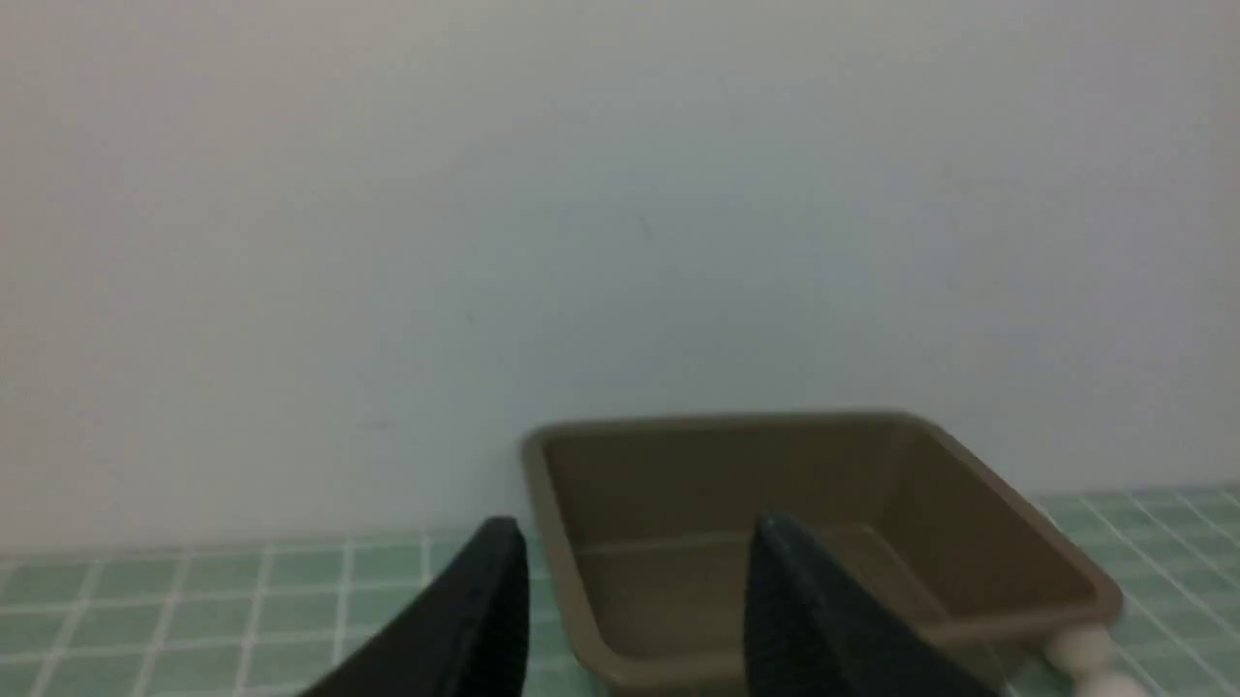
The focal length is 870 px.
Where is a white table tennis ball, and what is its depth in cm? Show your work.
Location: (1082, 647)
Endpoints: (1048, 660), (1113, 645)
Apparent span = sqrt((1113 - 1048)^2 + (660 - 645)^2) = 67 px
Physical span: about 3.8 cm
Distance from the camera = focal length * physical span / apparent span = 870 * 3.8 / 67 = 49.3 cm
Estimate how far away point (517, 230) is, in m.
0.512
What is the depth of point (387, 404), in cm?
55.3
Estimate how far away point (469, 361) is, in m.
0.549
